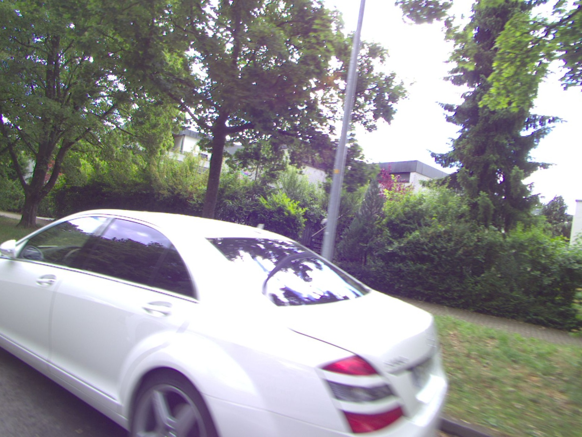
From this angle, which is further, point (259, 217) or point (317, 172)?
point (317, 172)

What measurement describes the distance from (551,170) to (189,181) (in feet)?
42.2

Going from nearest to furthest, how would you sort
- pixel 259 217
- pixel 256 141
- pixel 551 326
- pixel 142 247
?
pixel 142 247 → pixel 551 326 → pixel 256 141 → pixel 259 217

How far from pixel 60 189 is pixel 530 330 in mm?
22172

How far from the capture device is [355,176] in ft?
20.6

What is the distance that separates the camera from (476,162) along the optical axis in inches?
434

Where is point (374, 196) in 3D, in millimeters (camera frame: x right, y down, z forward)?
(2693, -685, 11574)

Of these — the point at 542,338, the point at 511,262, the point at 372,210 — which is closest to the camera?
the point at 542,338

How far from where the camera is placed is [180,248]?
87.3 inches

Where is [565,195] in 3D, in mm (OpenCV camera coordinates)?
(19952, -1660, 25519)

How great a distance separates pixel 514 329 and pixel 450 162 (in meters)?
6.44

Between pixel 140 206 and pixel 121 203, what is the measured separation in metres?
1.49

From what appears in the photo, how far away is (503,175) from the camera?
12.0 metres

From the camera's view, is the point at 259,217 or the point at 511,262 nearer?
the point at 511,262

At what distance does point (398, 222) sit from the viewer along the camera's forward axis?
431 inches

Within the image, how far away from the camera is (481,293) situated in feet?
30.3

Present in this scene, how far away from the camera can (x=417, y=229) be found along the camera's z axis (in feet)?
40.2

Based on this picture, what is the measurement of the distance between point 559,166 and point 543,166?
0.39 m

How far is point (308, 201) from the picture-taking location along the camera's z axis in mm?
15542

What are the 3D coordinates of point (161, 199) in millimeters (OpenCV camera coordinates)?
(-5435, -785, 15335)

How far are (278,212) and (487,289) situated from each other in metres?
7.03

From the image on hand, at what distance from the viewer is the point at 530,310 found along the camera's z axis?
847 centimetres

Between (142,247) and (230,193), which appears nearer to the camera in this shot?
(142,247)
